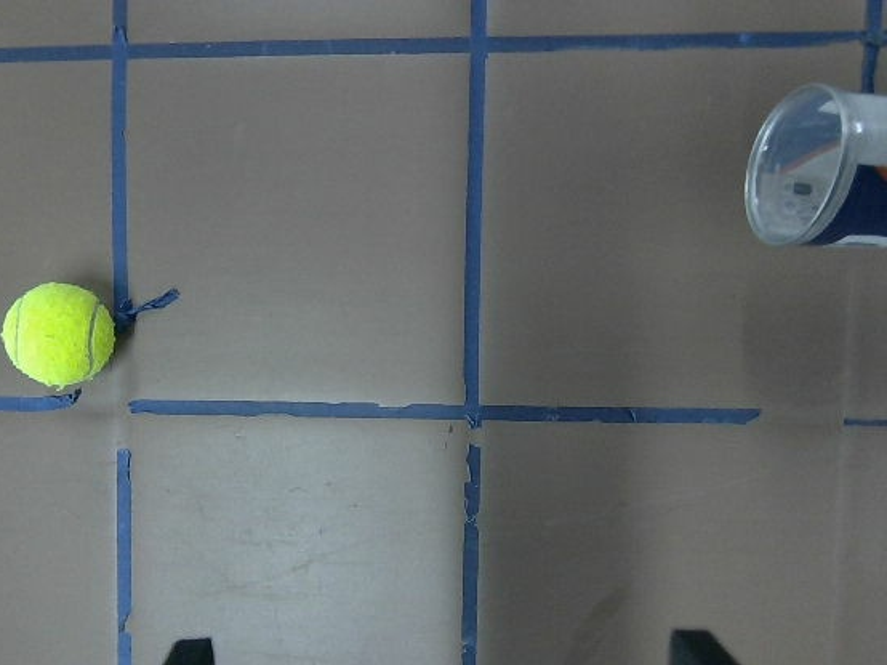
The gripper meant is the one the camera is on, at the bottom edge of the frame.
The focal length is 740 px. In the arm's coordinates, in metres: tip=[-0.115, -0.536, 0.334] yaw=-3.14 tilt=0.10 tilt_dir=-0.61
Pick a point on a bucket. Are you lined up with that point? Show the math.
Bucket: at (817, 175)
Spot straight below the gripper: (439, 447)
Gap right in the image ≈ 0.193 m
Gap up in the image ≈ 0.152 m
Image right, in the arm's axes = (cos(yaw), sin(yaw)) = (cos(-3.14), sin(-3.14)) = (-1.000, -0.002)
Image up, in the arm's axes = (-sin(yaw), cos(yaw)) = (0.002, -1.000)
Move = gap right * image right + gap up * image up = 0.193 * (-1.000, -0.002) + 0.152 * (0.002, -1.000) = (-0.193, -0.152) m
Target = tip + move = (-0.115, -0.536) + (-0.193, -0.152) = (-0.308, -0.688) m
Length of the move = sqrt((-0.193)^2 + (-0.152)^2) = 0.246 m
Lined up (within 0.02 m)? 0.246 >= 0.02, so no
